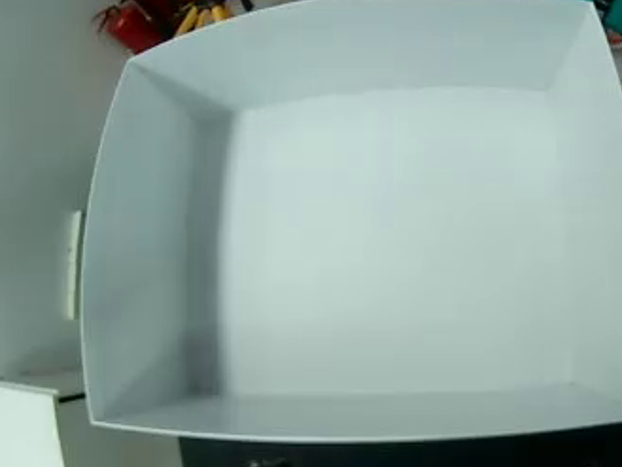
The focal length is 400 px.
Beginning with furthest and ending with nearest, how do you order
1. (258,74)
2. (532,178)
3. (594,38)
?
(258,74), (532,178), (594,38)

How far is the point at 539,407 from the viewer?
207mm

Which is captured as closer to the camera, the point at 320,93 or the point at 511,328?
the point at 511,328

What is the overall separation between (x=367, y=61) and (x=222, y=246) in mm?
220

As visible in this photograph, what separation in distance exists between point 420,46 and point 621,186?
20.0cm

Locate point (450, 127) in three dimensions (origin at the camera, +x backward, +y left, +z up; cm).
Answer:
(-35.5, -12.4, 10.4)

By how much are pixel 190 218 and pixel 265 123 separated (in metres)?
0.12

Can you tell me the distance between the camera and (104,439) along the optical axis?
3.260 feet

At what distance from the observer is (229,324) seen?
14.84 inches

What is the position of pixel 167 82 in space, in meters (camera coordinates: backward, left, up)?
(-0.361, 0.150, 0.153)

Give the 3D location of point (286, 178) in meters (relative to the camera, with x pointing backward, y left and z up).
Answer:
(-0.392, 0.026, 0.054)

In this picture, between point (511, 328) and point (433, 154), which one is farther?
point (433, 154)

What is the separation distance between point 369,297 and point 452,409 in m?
0.13

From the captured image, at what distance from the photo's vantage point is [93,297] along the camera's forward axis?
0.911ft

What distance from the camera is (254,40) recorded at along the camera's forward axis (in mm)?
313

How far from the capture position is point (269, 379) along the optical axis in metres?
0.35

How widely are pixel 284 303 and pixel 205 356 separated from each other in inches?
3.99

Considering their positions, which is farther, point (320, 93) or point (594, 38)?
point (320, 93)

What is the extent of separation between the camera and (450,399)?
0.27m

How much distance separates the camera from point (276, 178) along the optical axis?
0.40 meters

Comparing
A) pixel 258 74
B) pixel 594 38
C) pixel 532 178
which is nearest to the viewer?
pixel 594 38

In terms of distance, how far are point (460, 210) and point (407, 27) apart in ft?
0.55

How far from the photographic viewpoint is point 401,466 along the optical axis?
30.0 cm
